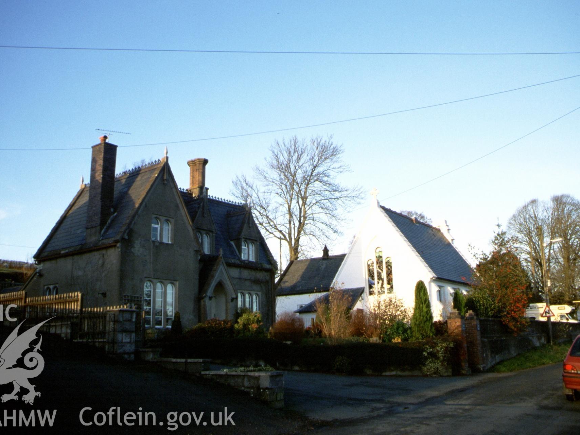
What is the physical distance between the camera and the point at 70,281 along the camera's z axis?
957 inches

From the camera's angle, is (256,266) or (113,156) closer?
(113,156)

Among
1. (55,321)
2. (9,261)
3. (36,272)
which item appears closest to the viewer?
(55,321)

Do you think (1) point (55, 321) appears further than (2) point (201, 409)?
Yes

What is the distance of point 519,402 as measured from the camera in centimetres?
1334

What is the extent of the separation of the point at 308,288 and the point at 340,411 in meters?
28.6

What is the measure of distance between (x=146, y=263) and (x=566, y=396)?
17023mm

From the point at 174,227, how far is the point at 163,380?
13.7 metres

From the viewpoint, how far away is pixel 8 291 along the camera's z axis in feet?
102

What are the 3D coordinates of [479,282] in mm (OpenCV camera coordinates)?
(9365, 3211, 26032)

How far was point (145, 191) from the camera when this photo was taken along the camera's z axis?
79.3ft

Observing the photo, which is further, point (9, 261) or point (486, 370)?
point (9, 261)

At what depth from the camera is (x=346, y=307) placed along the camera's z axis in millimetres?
25642

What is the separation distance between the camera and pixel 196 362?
1341 centimetres

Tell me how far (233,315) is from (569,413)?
17.4m

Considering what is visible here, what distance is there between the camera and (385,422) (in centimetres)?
1099

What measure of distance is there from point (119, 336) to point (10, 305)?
12.6ft

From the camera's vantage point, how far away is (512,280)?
2483 centimetres

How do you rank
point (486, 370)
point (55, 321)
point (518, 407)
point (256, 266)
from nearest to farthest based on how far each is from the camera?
point (518, 407) → point (55, 321) → point (486, 370) → point (256, 266)

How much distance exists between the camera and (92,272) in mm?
23358

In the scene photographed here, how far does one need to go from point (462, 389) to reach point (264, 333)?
419 inches

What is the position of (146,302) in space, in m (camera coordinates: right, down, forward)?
(-6.40, 3.79, 23.35)

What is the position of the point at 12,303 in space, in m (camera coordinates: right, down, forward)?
(-9.15, 2.85, 17.15)
